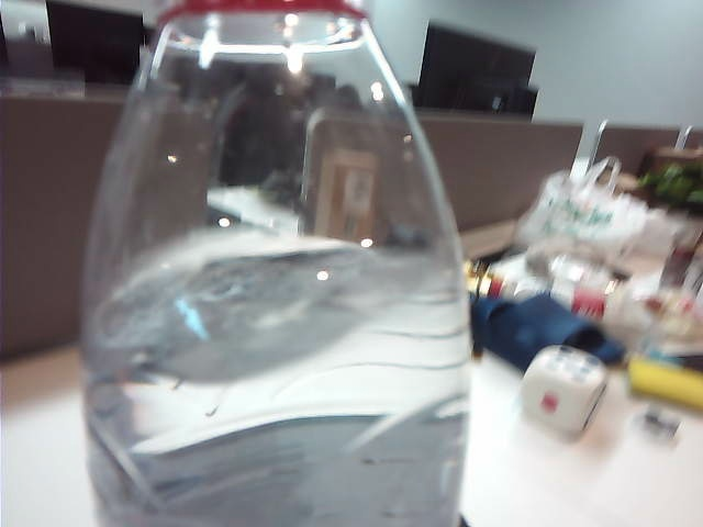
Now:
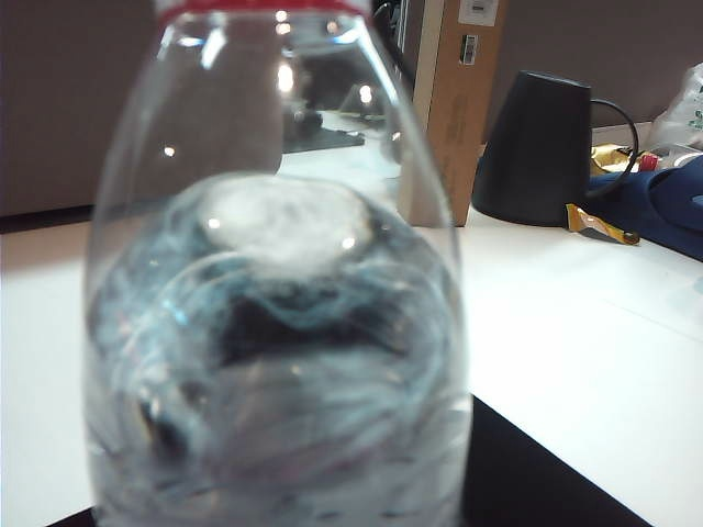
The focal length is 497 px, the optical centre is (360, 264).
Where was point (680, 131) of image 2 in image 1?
[534, 236]
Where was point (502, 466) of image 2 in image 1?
out of view
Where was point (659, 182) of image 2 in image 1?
[496, 315]
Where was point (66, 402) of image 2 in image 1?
out of view
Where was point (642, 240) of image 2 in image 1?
[484, 354]
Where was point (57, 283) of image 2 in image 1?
[15, 437]
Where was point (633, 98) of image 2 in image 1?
[498, 206]
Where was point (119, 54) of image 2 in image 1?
[67, 231]
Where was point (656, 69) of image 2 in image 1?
[516, 183]
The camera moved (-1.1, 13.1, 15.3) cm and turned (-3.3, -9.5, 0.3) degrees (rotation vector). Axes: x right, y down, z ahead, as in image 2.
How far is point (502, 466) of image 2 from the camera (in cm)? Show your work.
Match in image 1: out of view, so can't triangulate
Estimated depth ≈ 26.3 cm
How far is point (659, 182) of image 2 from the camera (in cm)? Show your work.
Match in image 1: (496, 315)
Lens distortion: small
Corrected for the turn = (496, 315) rotated by (3.3, 9.5, -0.3) degrees = (589, 287)
Shift in y = 287 − 182 = 105 px
Pixels from centre = 287 − 264 = 23 px
Depth = (focal length × move down − pixels from centre × move ahead) / shift = (497 × 13.1 − 23 × 15.3) / 105 = (6510.7 − 351.9) / 105 = 6158.8 / 105 = 58.7 cm
